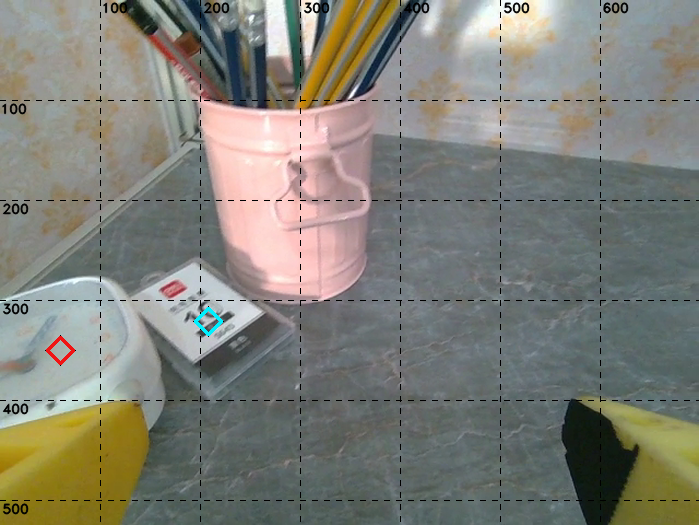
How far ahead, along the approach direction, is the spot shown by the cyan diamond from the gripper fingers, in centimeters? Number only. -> 12.0
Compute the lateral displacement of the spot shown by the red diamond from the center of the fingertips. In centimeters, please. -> 12.2 to the left
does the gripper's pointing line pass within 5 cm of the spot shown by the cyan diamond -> Nope.
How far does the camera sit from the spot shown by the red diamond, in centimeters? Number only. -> 18.0
